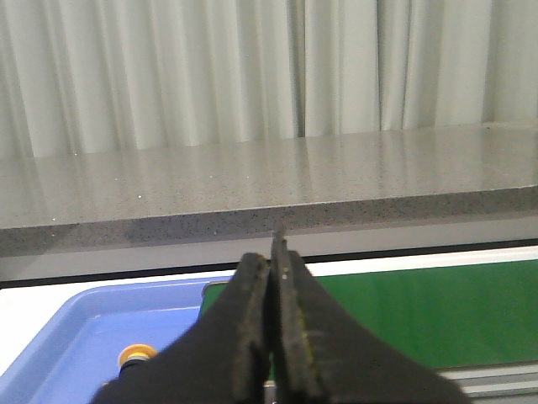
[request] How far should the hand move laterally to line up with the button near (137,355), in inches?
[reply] 4.7 inches left
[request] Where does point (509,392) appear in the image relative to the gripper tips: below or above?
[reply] below
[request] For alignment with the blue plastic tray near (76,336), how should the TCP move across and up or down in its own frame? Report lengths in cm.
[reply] 21.6 centimetres left / 25.6 centimetres down
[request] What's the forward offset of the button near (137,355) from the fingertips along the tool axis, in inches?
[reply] 8.3 inches
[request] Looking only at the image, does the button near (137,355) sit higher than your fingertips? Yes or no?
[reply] no
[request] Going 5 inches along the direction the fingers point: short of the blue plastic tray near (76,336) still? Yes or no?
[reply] yes
